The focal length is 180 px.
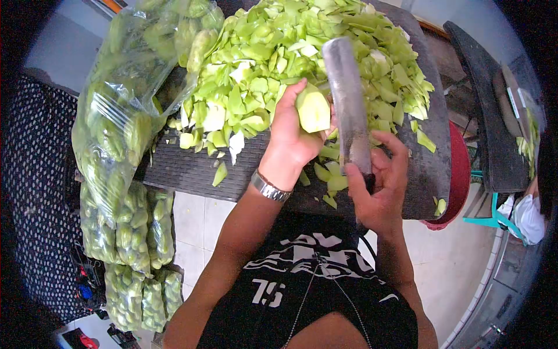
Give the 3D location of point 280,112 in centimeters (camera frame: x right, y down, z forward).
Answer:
(0.3, -9.0, 25.5)

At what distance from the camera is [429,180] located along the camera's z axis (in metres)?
0.313

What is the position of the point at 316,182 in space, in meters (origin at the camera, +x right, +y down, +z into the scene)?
(0.076, 0.018, 0.354)

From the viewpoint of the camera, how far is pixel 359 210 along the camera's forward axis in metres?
0.212

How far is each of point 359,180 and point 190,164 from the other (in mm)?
359

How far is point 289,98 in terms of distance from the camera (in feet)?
0.832

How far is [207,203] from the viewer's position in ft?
3.736

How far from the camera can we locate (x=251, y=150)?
0.378 meters

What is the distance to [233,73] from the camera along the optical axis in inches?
13.11

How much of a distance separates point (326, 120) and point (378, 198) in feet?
0.436

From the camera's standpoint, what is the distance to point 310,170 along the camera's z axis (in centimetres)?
35.5

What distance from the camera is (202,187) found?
38.4 cm

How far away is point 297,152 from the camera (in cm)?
25.4

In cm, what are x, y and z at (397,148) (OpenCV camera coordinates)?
(13.8, -2.9, 17.4)

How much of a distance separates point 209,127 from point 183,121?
80mm

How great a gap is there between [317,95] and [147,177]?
46.7cm

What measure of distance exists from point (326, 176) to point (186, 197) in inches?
42.93

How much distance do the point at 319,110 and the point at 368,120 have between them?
0.529ft
